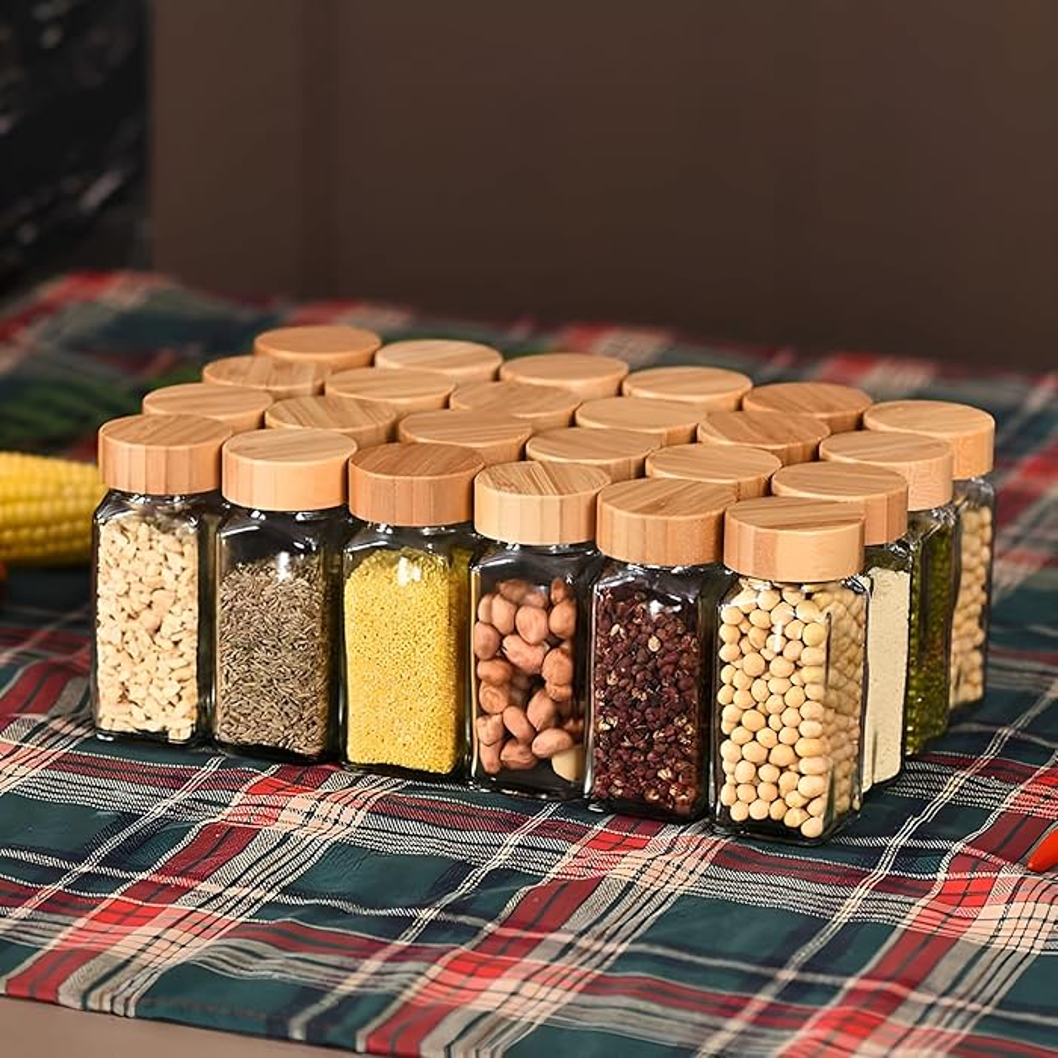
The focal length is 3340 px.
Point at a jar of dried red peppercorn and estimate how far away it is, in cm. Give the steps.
Position in the image: (653, 646)
Opposite edges: (644, 815), (665, 479)
Size in pixels = sqrt((665 - 644)^2 + (815 - 479)^2) = 337 px
Actual size ≈ 11.0 cm
Distance = focal length * actual size / size in pixels = 3340 * 11.0 / 337 = 109.0 cm
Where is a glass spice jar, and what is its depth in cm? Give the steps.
Position in the image: (789, 668)
Opposite edges: (783, 838), (798, 499)
Size in pixels = sqrt((798 - 783)^2 + (838 - 499)^2) = 339 px
Actual size ≈ 11.0 cm
Distance = focal length * actual size / size in pixels = 3340 * 11.0 / 339 = 108.4 cm
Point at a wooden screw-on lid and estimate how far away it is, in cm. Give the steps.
Position in the image: (794, 540)
Opposite edges: (724, 535), (862, 543)
Size in pixels = sqrt((862 - 724)^2 + (543 - 535)^2) = 138 px
Actual size ≈ 4.4 cm
Distance = focal length * actual size / size in pixels = 3340 * 4.4 / 138 = 106.5 cm
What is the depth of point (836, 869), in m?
1.091
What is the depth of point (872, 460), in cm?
115.4
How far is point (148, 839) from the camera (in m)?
1.111
